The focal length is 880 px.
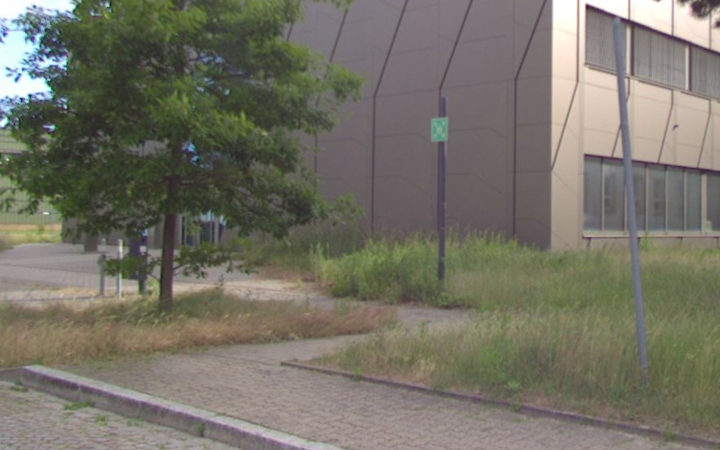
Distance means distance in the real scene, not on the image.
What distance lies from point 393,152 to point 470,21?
453 cm

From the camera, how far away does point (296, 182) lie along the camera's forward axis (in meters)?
12.3

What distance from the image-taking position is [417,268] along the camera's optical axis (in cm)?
1679

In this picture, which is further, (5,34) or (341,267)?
(341,267)

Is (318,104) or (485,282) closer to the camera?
(318,104)

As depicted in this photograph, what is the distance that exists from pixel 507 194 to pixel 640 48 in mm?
6745

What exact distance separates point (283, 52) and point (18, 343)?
15.2 feet

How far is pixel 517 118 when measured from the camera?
75.3 ft

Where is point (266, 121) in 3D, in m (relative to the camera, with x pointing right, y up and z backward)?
(-1.15, 1.28, -11.28)

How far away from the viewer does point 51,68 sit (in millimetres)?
11409

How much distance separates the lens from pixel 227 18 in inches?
440

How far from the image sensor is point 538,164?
2231cm

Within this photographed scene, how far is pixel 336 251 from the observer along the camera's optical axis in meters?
22.5

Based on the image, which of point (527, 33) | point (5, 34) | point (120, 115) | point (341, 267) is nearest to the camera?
point (5, 34)

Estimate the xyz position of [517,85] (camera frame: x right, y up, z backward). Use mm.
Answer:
(4223, 3604, -22983)

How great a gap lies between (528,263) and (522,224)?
405 cm

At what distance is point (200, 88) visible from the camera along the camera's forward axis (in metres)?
9.99

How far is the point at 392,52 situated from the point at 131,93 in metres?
16.5

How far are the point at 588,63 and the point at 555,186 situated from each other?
376 centimetres

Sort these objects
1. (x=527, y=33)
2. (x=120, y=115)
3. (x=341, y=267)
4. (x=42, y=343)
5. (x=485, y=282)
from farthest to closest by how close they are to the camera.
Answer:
(x=527, y=33)
(x=341, y=267)
(x=485, y=282)
(x=120, y=115)
(x=42, y=343)

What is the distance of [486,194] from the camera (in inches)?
935

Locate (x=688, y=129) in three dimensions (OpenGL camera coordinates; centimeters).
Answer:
(1074, 302, -2755)

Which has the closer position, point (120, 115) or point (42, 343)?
point (42, 343)
